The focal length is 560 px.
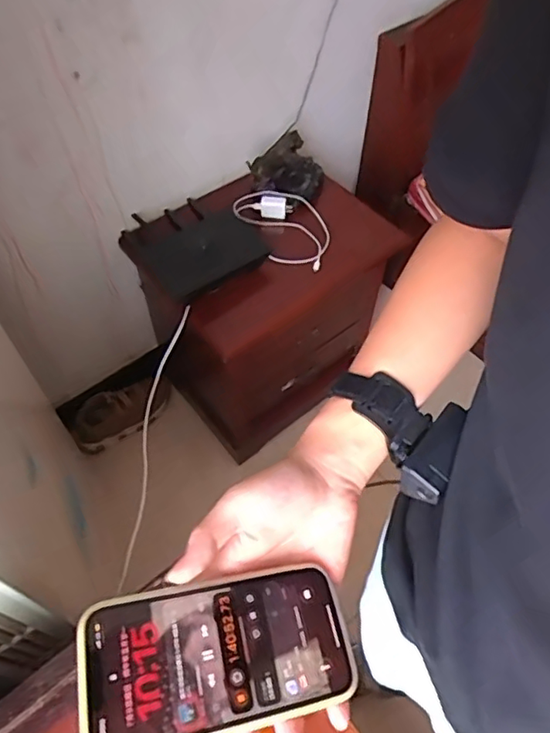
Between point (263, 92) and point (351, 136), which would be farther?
point (351, 136)

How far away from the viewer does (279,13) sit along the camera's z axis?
1.052m

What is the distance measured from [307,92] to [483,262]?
1016mm

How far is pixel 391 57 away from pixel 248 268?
2.345 ft

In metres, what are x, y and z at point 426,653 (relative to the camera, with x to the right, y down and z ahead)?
(0.104, 0.195, 0.393)

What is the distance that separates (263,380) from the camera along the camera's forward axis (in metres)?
1.350

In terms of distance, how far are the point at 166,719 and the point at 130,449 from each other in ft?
4.141

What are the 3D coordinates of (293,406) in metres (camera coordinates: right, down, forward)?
(0.050, 0.104, 1.470)

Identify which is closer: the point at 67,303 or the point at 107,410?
the point at 67,303

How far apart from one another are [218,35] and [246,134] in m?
0.268

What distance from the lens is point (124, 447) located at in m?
1.519

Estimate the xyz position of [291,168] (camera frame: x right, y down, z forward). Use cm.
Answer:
(3.8, -45.7, 125.8)

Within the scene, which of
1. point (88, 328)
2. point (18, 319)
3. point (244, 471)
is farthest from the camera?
point (244, 471)

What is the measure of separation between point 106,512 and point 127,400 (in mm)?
314

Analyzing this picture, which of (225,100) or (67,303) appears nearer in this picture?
(225,100)

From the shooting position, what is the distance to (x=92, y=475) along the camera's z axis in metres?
1.450

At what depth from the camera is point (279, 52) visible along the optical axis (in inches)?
44.41

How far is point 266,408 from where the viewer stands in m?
1.418

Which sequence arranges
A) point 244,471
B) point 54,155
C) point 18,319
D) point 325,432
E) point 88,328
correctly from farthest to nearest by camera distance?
point 244,471
point 88,328
point 18,319
point 54,155
point 325,432

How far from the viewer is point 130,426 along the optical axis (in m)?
1.533

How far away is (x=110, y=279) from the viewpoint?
1.307m

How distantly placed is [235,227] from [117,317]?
409mm

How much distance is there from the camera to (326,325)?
134.9cm
